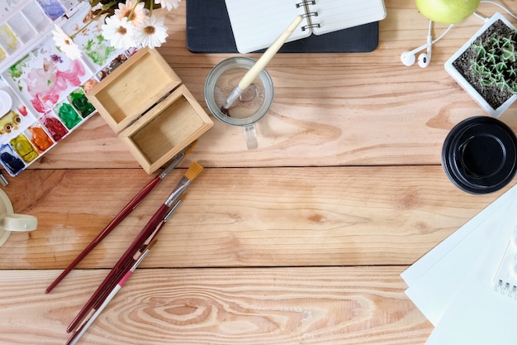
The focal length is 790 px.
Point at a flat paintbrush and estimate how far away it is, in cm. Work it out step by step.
Position in the image: (137, 243)
Opposite edges: (69, 331), (198, 164)
Size in the image = sqrt((198 - 69)**2 + (331 - 164)**2) = 211 px
Actual size ~ 25.1 cm
Distance = focal length * actual size / size in the image = 790 * 25.1 / 211 = 94.0 cm
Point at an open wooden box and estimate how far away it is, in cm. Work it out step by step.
Position in the image: (149, 108)
Opposite edges: (116, 69), (182, 148)
Size in the image = sqrt((182 - 116)**2 + (148 - 69)**2) = 103 px
Actual size ~ 12.1 cm
Distance = focal length * actual size / size in the image = 790 * 12.1 / 103 = 92.8 cm
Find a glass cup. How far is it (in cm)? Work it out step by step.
Position in the image: (245, 101)
Opposite edges: (224, 59), (258, 146)
Size in the image = sqrt((258 - 224)**2 + (146 - 59)**2) = 93 px
Actual size ~ 11.1 cm
Distance = focal length * actual size / size in the image = 790 * 11.1 / 93 = 94.3 cm
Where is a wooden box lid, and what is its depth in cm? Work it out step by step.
Position in the image: (133, 88)
Opposite edges: (100, 113), (167, 63)
Size in the image = sqrt((167 - 100)**2 + (113 - 63)**2) = 84 px
Actual size ~ 9.8 cm
Distance = focal length * actual size / size in the image = 790 * 9.8 / 84 = 92.2 cm
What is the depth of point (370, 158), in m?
0.973
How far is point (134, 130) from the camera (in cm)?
91.4
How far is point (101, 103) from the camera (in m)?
0.922
